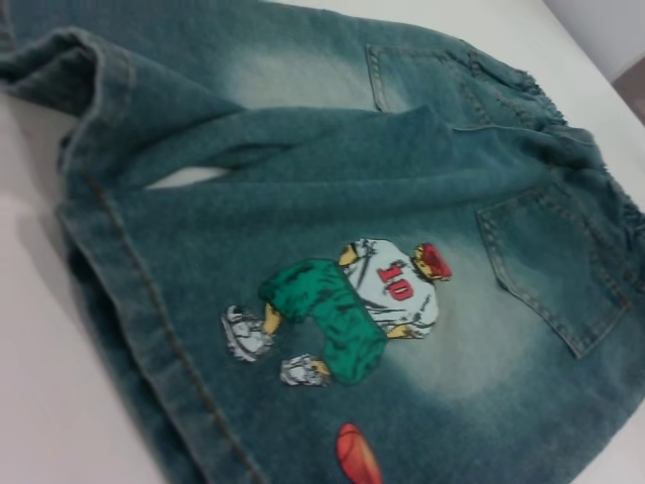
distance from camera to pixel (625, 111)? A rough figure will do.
83 cm

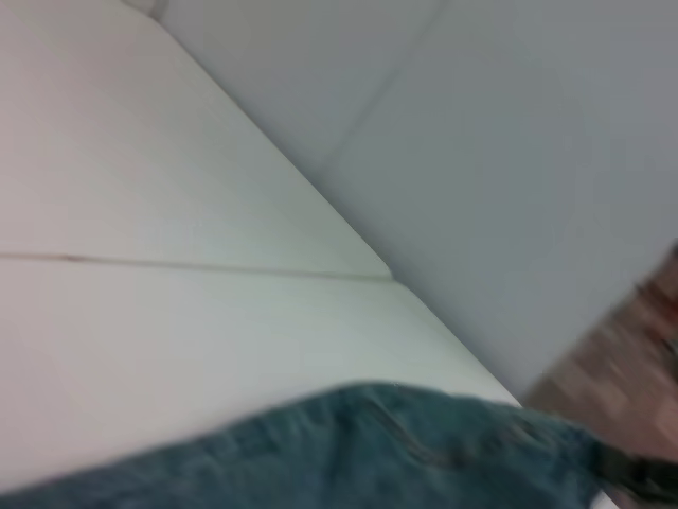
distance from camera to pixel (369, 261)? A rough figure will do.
79 cm

